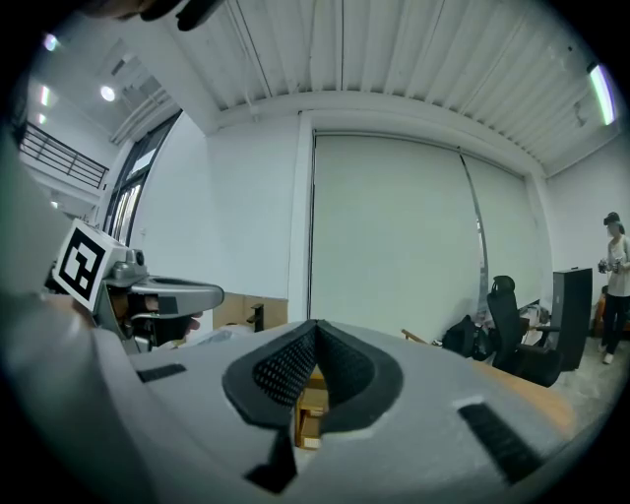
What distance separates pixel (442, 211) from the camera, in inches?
44.9 in
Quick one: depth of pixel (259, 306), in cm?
81.7 cm
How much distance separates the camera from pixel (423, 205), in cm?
115.7 cm
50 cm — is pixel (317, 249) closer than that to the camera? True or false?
false
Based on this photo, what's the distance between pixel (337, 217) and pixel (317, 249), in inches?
12.1 in
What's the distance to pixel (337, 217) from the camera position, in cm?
117.5 cm
